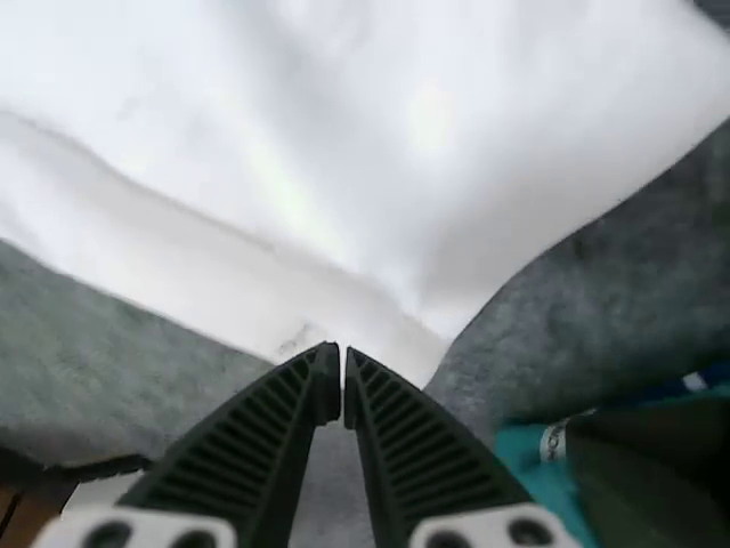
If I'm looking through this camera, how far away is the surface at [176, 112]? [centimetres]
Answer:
13.4 cm
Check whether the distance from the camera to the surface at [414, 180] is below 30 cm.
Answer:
yes
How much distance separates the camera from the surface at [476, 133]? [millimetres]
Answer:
125 mm
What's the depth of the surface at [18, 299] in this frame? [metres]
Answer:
0.187 m
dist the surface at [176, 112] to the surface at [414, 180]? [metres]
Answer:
0.064 m
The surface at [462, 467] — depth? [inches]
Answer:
3.6 in
